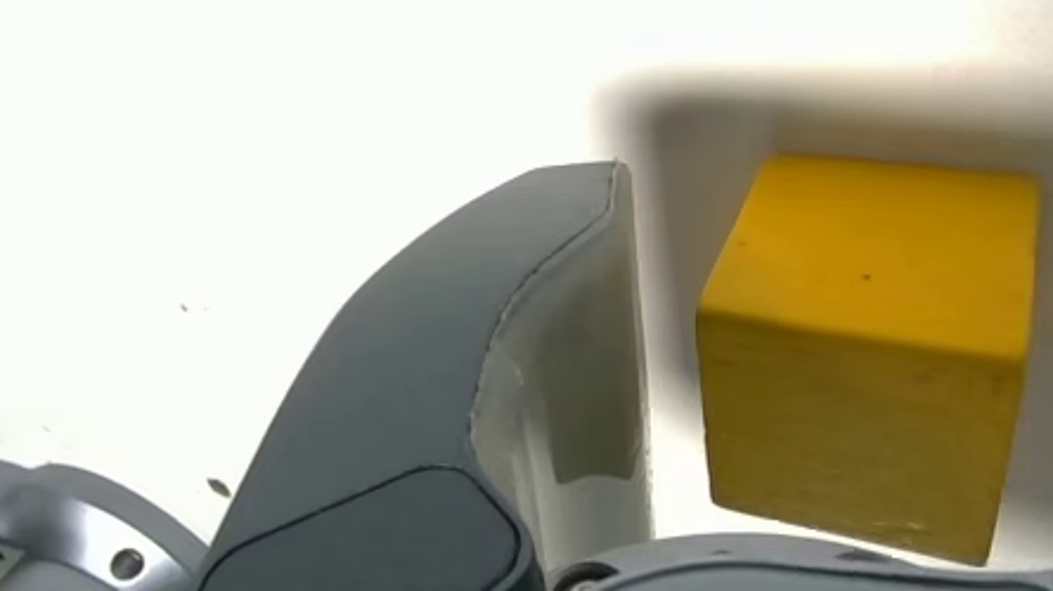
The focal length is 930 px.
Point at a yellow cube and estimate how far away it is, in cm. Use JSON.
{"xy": [867, 303], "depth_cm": 11.4}
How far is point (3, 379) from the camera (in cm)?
31.2
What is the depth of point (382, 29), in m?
0.160
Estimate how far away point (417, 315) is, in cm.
9.0
